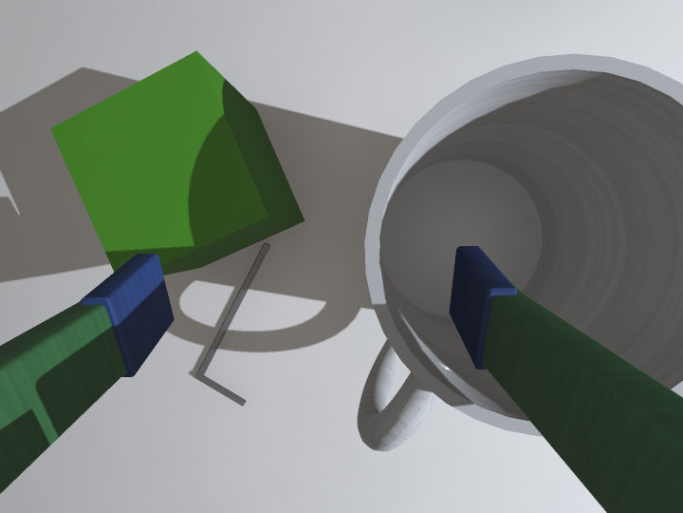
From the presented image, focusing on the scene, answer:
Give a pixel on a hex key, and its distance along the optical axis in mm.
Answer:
(225, 328), 188 mm

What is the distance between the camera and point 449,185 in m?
0.171

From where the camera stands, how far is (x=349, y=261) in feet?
0.597

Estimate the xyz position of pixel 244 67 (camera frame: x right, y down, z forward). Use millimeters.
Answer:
(-48, -92, 181)

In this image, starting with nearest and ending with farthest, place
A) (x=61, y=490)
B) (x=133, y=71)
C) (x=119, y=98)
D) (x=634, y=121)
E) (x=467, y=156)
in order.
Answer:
(x=634, y=121)
(x=119, y=98)
(x=467, y=156)
(x=133, y=71)
(x=61, y=490)

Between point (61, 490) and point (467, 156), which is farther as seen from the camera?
point (61, 490)

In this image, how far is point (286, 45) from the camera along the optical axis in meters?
0.178

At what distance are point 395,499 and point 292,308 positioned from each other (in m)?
0.110

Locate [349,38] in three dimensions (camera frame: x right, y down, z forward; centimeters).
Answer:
(0.4, -10.3, 17.5)

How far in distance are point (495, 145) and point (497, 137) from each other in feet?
0.039

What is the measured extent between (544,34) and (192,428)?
0.258 m

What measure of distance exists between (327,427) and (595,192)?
156mm

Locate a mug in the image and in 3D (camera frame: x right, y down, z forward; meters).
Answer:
[546, 218], at (0.089, -0.017, 0.160)

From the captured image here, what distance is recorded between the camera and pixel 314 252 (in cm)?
18.3

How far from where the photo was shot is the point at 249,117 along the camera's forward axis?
159mm

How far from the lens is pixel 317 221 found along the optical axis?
0.598 ft

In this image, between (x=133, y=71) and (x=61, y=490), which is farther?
(x=61, y=490)

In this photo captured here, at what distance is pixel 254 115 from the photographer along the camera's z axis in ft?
0.560

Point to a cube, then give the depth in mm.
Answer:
(177, 169), 126 mm

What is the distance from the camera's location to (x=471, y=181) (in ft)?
0.556
